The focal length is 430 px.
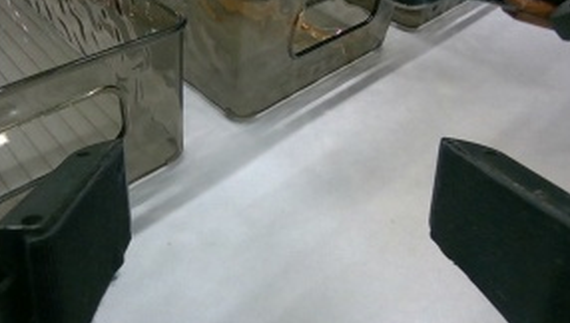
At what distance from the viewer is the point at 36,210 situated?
6.6cm

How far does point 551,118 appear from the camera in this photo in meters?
0.292

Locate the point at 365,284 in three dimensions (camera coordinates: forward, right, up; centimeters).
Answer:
(18.7, 3.3, -5.1)

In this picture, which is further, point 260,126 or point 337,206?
point 260,126

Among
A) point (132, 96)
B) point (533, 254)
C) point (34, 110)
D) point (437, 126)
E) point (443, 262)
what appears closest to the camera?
point (533, 254)

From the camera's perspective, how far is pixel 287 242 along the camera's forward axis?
0.640ft

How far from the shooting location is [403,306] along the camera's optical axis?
0.183 meters

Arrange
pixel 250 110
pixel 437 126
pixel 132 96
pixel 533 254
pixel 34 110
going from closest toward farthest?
pixel 533 254
pixel 34 110
pixel 132 96
pixel 250 110
pixel 437 126

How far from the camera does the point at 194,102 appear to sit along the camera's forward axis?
0.830 ft

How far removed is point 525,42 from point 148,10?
0.315 meters

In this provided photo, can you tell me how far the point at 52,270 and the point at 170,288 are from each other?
0.114 m

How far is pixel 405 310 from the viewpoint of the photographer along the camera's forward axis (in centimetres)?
18.1

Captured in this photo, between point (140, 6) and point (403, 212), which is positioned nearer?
point (140, 6)

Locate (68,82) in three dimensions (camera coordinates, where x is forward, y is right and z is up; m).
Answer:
(0.141, -0.075, 0.027)

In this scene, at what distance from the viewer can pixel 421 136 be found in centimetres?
26.0

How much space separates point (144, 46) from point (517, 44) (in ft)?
1.048

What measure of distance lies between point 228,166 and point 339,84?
10.6 centimetres

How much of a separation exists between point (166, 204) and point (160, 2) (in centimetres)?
9.0

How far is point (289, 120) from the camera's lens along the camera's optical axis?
253mm

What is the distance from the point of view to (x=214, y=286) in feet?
0.574

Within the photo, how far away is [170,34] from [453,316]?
0.521ft

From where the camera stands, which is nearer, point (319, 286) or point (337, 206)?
point (319, 286)

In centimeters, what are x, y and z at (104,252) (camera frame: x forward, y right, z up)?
(8.3, -3.5, -1.8)
